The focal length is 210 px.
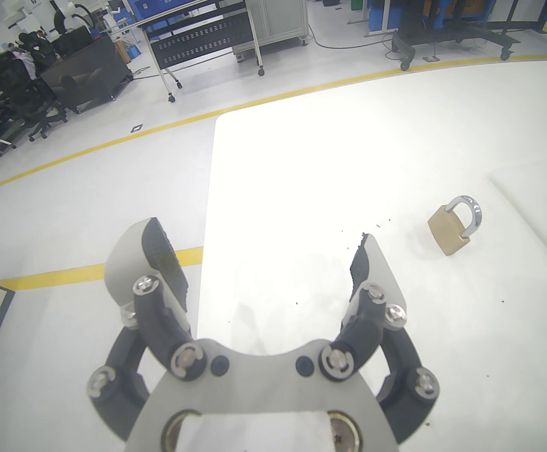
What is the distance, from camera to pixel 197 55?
214.5 cm

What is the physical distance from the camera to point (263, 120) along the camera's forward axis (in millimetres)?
419

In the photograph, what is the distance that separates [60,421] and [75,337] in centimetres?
39.0

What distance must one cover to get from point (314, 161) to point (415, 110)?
0.215 meters

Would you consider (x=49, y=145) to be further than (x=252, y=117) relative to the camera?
Yes

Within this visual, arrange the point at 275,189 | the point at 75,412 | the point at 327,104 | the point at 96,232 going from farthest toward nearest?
the point at 96,232, the point at 75,412, the point at 327,104, the point at 275,189

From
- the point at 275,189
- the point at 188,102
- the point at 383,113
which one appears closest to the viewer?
the point at 275,189

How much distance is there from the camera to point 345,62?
2.060 metres

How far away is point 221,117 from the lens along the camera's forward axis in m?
0.465

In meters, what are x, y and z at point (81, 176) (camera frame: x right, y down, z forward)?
(-1.897, -0.503, 2.007)

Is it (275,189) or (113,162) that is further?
(113,162)

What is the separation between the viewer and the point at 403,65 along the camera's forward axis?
169.6 centimetres

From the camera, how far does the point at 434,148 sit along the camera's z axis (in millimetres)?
293

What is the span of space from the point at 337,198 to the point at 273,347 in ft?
0.654

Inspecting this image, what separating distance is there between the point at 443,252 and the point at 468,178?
125mm

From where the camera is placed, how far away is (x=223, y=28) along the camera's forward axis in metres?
1.995

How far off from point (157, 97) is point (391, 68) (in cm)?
280.7

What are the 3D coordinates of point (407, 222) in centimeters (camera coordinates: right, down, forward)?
(17.0, -0.4, 24.1)

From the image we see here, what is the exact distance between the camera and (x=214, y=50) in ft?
7.007

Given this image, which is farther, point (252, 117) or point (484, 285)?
point (252, 117)

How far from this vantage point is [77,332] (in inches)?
41.87

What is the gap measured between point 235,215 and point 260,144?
162 millimetres

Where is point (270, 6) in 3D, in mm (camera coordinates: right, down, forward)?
(52, -2541, 2201)
